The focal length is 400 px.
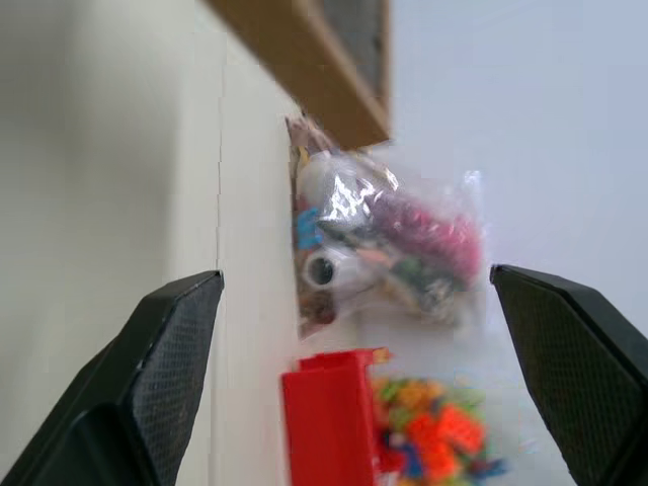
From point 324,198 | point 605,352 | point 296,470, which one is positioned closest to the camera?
point 605,352

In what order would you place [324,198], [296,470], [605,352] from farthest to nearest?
[324,198] → [296,470] → [605,352]

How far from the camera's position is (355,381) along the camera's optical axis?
1.019ft

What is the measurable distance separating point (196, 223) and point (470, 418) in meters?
0.352

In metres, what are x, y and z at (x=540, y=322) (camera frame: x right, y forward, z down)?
(0.045, 0.081, 0.016)

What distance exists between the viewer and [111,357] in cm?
6.4

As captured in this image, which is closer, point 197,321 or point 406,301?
point 197,321

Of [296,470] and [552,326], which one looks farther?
[296,470]

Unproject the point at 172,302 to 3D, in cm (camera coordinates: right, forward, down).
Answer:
(-2.7, 7.4, 1.1)

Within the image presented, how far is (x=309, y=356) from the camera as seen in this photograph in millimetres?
396

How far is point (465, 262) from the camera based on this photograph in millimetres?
501

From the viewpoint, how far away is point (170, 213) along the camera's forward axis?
23.4 cm

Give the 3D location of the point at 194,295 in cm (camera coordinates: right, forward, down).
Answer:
(-2.6, 8.3, 1.1)

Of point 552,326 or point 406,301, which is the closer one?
point 552,326

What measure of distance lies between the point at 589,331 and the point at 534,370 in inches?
0.84

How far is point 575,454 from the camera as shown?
0.229 feet

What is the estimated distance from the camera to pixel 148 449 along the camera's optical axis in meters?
0.062

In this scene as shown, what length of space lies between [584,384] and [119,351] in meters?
0.078

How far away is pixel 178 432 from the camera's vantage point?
73 mm

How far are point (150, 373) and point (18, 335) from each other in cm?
10.0

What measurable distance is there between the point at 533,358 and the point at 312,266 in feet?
1.083

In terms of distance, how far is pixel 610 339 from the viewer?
0.208 feet
